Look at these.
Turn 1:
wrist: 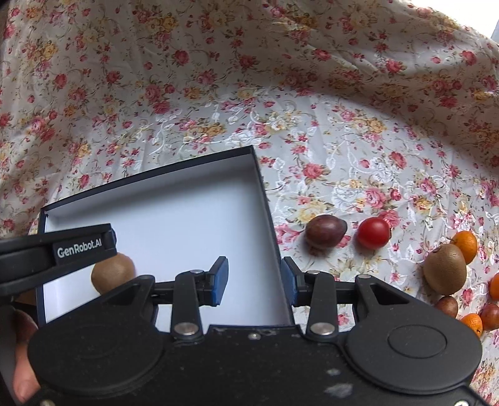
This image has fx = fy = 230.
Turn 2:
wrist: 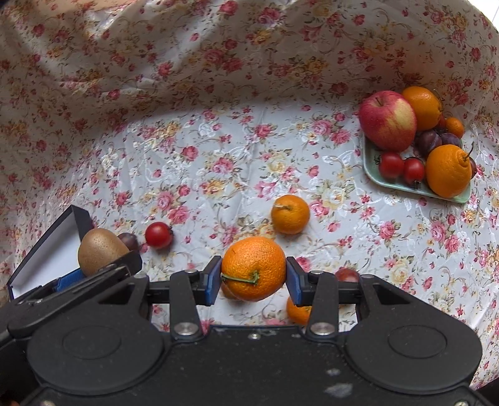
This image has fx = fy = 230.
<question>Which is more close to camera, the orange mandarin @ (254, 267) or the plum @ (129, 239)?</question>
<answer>the orange mandarin</answer>
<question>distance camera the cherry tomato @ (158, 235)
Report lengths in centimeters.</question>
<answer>25.7 centimetres</answer>
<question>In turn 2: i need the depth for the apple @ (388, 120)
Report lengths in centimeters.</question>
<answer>21.8 centimetres</answer>
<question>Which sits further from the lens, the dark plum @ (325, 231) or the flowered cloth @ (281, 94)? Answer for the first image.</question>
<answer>the flowered cloth</answer>
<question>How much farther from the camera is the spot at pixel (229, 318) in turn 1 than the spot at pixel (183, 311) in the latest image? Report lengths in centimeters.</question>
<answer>14.3 centimetres</answer>
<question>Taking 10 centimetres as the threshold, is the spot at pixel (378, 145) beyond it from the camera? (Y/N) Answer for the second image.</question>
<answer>Y</answer>
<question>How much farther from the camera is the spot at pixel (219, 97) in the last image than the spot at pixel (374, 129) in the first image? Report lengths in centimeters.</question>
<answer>5.0 centimetres</answer>
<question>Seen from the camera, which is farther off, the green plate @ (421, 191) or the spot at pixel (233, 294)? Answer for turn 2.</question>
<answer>the green plate @ (421, 191)</answer>
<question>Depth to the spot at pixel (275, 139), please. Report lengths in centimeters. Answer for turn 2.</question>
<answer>30.1 centimetres</answer>
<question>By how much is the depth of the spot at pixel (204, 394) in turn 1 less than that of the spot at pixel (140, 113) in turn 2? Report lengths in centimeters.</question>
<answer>32.2 centimetres</answer>
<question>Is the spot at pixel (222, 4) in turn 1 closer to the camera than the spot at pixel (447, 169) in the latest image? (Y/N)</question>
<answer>N</answer>
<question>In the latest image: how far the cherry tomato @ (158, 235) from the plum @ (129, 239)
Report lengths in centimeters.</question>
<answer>4.6 centimetres</answer>
